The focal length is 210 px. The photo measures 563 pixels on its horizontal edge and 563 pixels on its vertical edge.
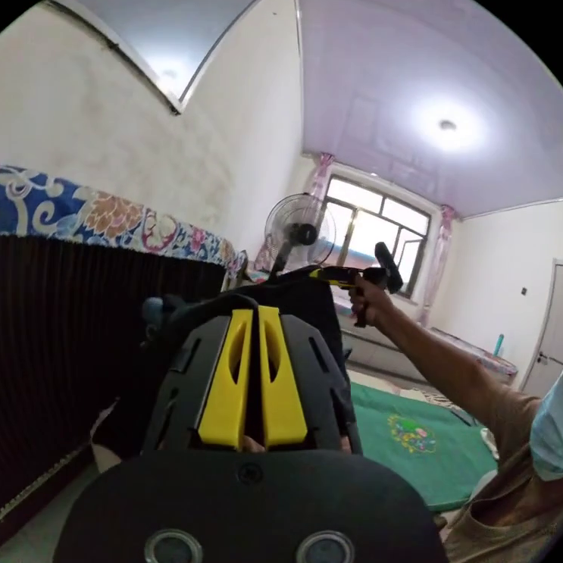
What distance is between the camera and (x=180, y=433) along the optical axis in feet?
0.17

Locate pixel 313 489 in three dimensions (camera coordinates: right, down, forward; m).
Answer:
(0.010, 0.051, 0.036)

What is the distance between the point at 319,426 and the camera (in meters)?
0.06

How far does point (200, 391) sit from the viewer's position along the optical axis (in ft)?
0.22

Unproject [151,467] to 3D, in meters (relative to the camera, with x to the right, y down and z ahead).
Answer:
(-0.034, 0.049, 0.035)

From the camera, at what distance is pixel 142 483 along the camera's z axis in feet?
0.10

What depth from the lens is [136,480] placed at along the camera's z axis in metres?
0.03

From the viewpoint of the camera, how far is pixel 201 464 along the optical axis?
0.04 m

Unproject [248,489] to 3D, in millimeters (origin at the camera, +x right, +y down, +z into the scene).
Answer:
(-7, 50, 35)

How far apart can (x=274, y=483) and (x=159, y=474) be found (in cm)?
3.1

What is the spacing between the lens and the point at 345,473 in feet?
0.13

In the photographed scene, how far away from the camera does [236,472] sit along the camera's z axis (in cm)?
3.9

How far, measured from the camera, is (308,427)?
59 millimetres
